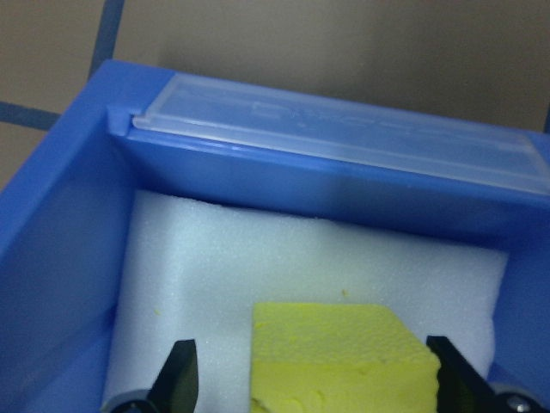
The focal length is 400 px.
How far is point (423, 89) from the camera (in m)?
0.206
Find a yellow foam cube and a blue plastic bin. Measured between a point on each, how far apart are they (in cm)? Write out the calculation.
Yellow foam cube: pixel (325, 357), depth ≈ 12.3 cm
Blue plastic bin: pixel (215, 141), depth ≈ 13.9 cm
Gap in the image plane ≈ 7.8 cm
Depth gap = 13.9 − 12.3 = 1.6 cm
Straight-line distance = √(gap in the image plane² + depth gap²) = √(7.8² + 1.6²) = 8.0 cm
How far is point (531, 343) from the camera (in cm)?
16.1
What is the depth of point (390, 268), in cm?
17.8
